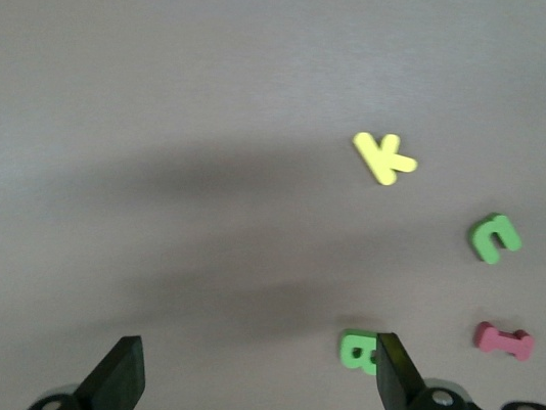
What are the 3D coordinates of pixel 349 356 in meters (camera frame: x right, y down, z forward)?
(0.046, 0.092, 0.240)

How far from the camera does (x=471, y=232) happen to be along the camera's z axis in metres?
0.230

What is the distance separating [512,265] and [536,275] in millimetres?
16

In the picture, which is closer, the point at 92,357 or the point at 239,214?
the point at 239,214

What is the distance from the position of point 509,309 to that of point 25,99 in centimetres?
31.2

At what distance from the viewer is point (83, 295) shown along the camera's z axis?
24.6cm

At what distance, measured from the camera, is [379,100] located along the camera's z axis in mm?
218

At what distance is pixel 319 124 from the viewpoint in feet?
0.728

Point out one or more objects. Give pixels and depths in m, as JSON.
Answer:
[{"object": "red letter", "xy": [503, 342], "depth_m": 0.235}]

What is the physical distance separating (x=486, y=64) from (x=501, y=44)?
0.013m

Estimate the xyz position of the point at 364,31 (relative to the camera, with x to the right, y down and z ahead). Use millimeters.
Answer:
(50, -95, 211)

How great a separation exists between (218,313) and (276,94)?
135 millimetres

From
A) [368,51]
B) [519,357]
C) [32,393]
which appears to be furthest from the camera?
[32,393]

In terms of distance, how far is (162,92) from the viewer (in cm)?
22.1

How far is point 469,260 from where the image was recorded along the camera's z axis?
234 mm

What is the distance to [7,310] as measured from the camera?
0.250 m

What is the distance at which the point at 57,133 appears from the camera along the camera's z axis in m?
0.228

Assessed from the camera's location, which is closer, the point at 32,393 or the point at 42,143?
the point at 42,143
